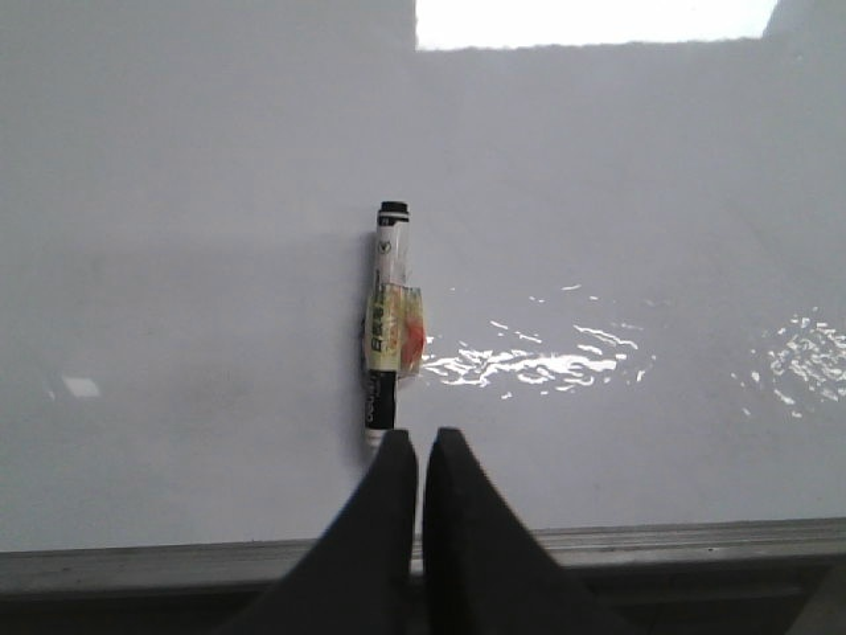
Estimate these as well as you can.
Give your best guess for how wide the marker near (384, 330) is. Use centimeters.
1.6 cm or so.
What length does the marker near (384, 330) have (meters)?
It's about 0.113 m long.
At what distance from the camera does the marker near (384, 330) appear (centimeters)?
Approximately 30.0 cm.
